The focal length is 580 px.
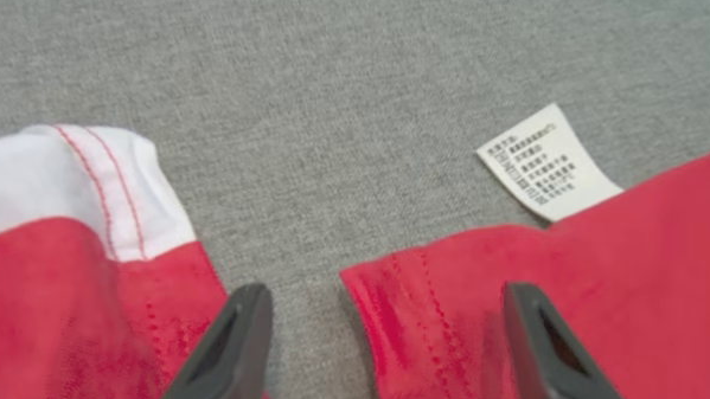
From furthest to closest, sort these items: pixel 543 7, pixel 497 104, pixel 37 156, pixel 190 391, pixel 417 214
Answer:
pixel 543 7, pixel 497 104, pixel 417 214, pixel 37 156, pixel 190 391

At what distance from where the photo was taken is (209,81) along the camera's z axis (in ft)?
0.520

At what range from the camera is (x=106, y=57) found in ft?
0.530

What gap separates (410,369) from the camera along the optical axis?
107 millimetres

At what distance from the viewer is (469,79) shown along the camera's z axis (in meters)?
0.165

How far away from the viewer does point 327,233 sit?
135 mm

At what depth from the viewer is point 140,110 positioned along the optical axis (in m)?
0.151

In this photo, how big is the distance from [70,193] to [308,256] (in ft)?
0.159

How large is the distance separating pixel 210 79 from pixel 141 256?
2.32 inches

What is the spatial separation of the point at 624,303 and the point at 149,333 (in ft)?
0.317

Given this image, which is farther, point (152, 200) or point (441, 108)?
point (441, 108)

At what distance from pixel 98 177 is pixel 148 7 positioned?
7.4cm

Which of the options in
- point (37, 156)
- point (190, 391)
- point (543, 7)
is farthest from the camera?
point (543, 7)

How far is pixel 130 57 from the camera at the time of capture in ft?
0.531

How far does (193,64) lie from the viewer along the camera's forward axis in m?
0.162

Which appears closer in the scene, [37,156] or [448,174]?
[37,156]

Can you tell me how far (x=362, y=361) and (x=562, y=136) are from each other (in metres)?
0.081

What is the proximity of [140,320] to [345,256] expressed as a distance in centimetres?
4.5

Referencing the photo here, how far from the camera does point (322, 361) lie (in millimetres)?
119

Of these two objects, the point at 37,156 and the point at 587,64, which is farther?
the point at 587,64

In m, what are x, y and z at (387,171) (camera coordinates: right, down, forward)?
(0.008, -0.007, 0.146)

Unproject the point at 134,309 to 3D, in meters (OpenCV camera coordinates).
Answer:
(-0.040, 0.020, 0.109)

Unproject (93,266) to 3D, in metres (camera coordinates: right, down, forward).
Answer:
(-0.044, 0.012, 0.103)
